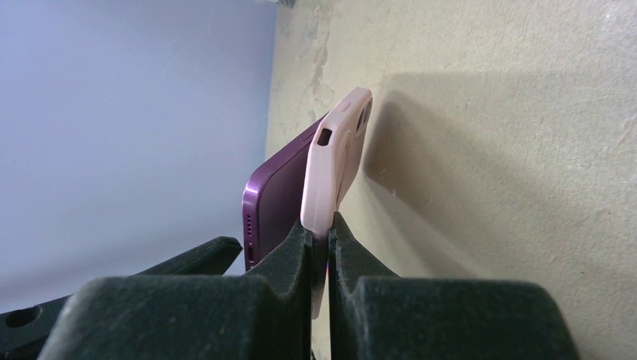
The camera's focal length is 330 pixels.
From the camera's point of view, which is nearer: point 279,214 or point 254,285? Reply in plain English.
Point 254,285 is nearer.
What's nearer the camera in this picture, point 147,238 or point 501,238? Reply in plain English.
Should be point 501,238.
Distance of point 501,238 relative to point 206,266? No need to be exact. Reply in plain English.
That's roughly 5 in.
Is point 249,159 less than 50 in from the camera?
Yep.
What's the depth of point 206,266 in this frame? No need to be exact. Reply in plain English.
Estimated at 6 in.
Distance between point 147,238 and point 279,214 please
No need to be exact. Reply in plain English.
Best guess: 26 in.
